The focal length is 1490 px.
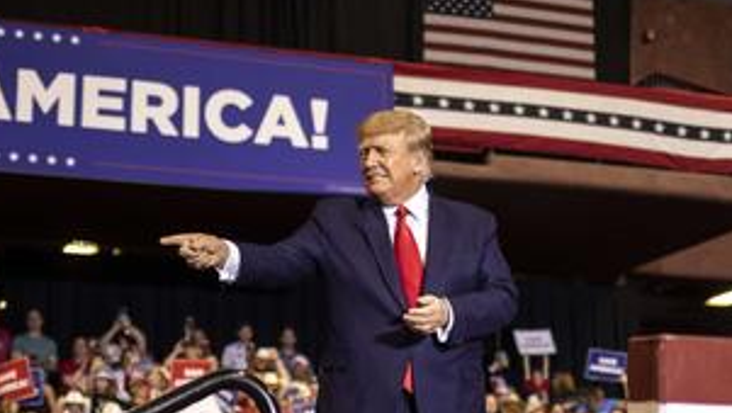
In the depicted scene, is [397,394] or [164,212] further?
[164,212]

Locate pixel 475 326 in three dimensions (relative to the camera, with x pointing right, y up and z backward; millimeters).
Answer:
(199, -219, -2700)

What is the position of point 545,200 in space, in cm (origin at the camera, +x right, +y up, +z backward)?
(118, 4, -974)

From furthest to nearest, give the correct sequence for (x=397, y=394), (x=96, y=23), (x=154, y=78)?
(x=96, y=23)
(x=154, y=78)
(x=397, y=394)

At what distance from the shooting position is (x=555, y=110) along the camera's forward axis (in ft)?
30.9

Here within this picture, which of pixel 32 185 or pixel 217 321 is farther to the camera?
pixel 217 321

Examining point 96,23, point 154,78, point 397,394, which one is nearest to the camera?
point 397,394

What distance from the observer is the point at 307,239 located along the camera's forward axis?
9.31 ft

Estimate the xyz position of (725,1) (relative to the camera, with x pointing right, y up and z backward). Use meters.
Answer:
(2.94, 1.68, -12.14)

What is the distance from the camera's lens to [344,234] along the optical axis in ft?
9.29

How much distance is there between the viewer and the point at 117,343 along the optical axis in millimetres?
10112

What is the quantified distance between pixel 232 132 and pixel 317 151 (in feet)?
1.56

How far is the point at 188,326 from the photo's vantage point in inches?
375

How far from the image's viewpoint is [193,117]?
8.15m

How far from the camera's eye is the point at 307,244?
2827 mm

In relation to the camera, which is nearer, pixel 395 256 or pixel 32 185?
pixel 395 256

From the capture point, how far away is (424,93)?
899cm

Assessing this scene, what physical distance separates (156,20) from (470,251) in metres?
7.80

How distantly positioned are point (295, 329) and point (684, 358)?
9.58 metres

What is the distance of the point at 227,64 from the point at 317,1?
260 centimetres

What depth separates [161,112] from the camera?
8112 mm

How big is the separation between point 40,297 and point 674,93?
4564mm

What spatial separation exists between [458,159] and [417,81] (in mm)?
579
